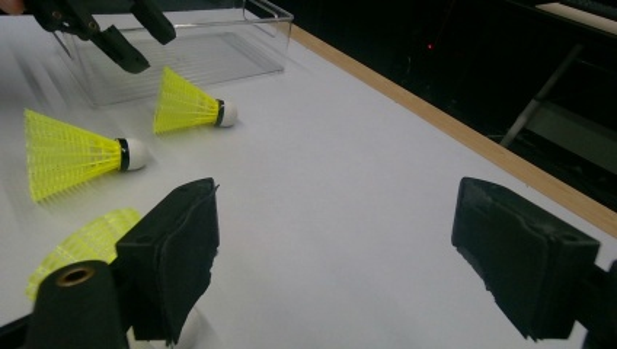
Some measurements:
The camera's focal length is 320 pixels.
Pixel [281, 255] and pixel [396, 294]: distance (centimeters)? Roughly is fine.
9 centimeters
Need the camera-distance difference: pixel [424, 153] minus pixel [320, 323]. (in centimeters) Roughly is fine.
18 centimeters
For this image, determine the depth of pixel [347, 61]. (in centimeters) Roughly is fine.
58 centimeters
